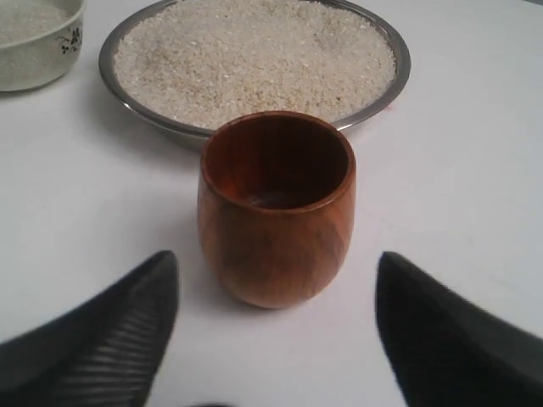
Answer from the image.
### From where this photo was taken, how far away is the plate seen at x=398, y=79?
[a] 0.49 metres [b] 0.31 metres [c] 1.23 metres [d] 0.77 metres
b

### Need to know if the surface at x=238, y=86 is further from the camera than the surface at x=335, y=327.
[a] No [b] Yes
b

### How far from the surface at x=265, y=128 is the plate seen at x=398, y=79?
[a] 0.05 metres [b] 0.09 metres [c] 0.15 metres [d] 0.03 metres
c

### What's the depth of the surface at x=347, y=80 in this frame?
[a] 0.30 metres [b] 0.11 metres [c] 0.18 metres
a

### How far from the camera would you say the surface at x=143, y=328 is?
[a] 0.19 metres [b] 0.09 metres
b

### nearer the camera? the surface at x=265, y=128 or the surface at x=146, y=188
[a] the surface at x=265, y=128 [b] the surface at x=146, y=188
a

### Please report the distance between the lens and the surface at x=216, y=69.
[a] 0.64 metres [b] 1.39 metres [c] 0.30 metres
c

